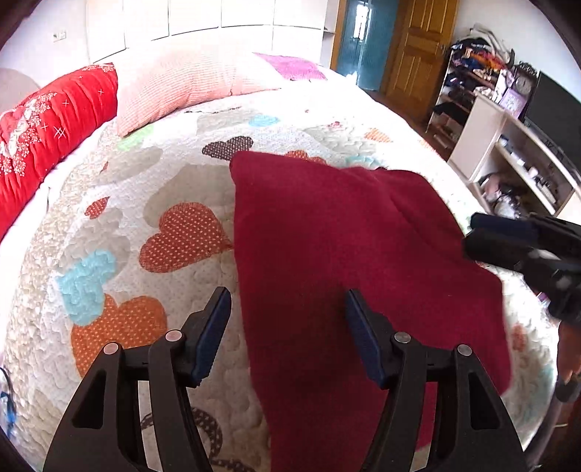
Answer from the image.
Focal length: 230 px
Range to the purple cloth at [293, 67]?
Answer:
62.5 cm.
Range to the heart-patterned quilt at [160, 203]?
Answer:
23.3 cm.
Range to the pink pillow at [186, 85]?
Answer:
35.7 cm.
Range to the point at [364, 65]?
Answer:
232.1 cm.
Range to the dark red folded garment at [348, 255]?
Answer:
14.5 cm.
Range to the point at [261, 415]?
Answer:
12.0 cm.
